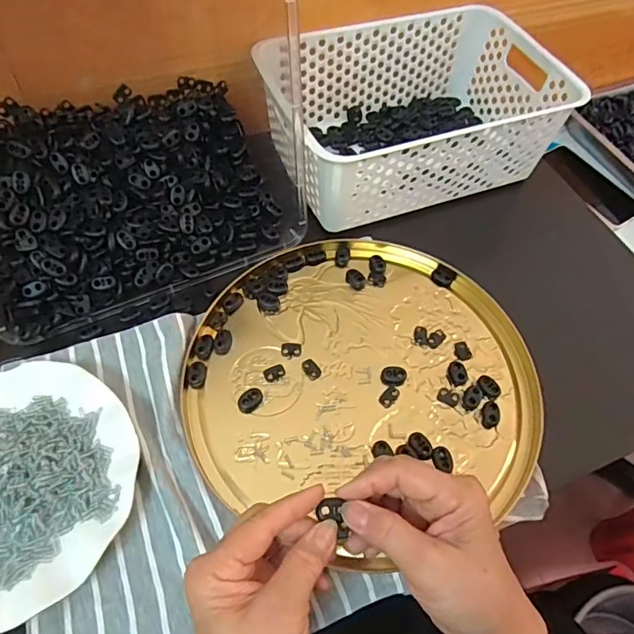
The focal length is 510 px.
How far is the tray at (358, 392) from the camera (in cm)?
44.0
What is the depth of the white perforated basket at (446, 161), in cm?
56.8
